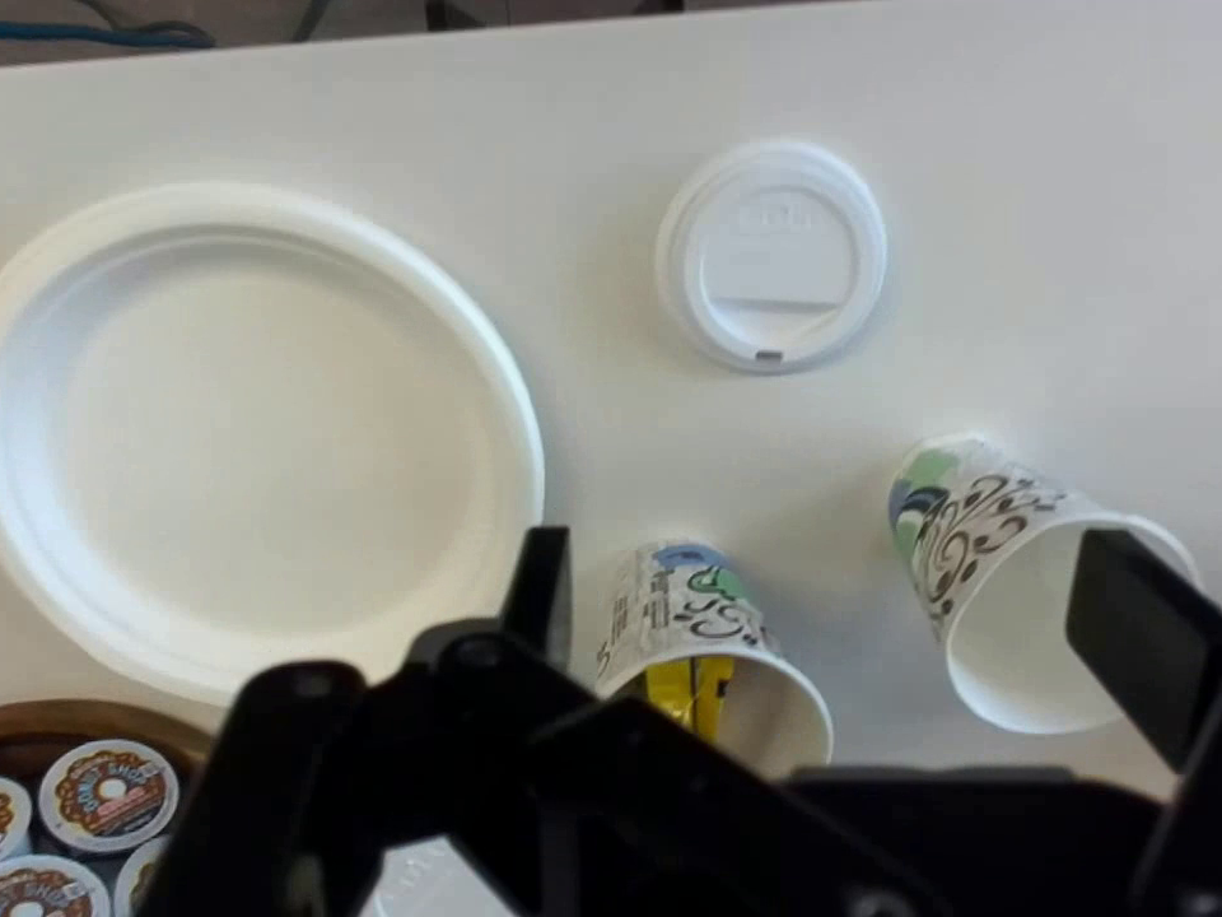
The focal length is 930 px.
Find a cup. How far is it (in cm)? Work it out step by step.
Pixel: (990, 524)
Edges: (963, 701), (1067, 488)
Size in pixels = √((1067 − 963)² + (701 − 488)²) = 237 px
Real size ≈ 8.3 cm
Depth = focal length × real size / size in pixels = 930 × 8.3 / 237 = 32.6 cm
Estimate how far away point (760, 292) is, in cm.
36.6
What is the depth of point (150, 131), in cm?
33.9
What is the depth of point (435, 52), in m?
0.34
